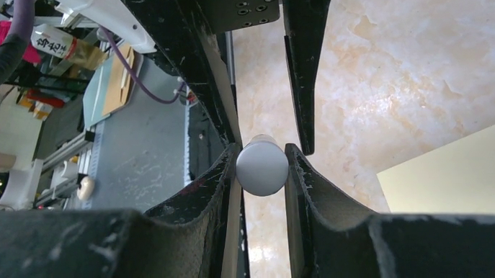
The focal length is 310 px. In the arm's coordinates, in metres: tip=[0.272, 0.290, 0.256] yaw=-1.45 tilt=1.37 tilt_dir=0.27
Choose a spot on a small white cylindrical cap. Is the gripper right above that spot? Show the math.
Small white cylindrical cap: at (261, 170)
Spot straight below the gripper: (401, 208)
Error right in the picture: about 0.018 m (measured parallel to the ground, though from here the point appears left of the landing spot)
Error up in the picture: about -0.017 m (measured parallel to the ground, though from here the point appears above the landing spot)
Picture right, in the arm's axes = (cos(yaw), sin(yaw)) = (cos(-1.45), sin(-1.45)) = (0.121, -0.993)
Picture up, in the arm's axes = (-sin(yaw), cos(yaw)) = (0.993, 0.121)
Move = error right * picture right + error up * picture up = 0.018 * (0.121, -0.993) + (-0.017) * (0.993, 0.121) = (-0.015, -0.020) m
New position = tip + move = (0.272, 0.290) + (-0.015, -0.020) = (0.257, 0.270) m
Length of the move = sqrt((-0.015)^2 + (-0.020)^2) = 0.025 m
Lined up (within 0.02 m)? 0.025 >= 0.02, so no
